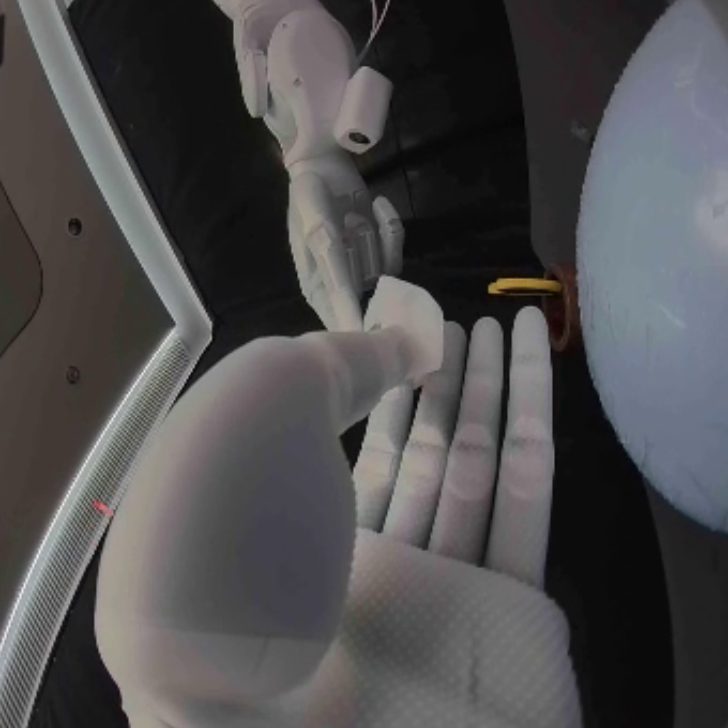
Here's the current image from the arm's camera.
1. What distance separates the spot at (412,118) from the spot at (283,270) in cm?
74.7
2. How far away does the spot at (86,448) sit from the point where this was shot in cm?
80.5
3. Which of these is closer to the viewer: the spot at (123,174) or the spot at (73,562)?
spot at (73,562)
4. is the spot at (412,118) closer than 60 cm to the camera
No
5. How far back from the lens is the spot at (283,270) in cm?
126.4
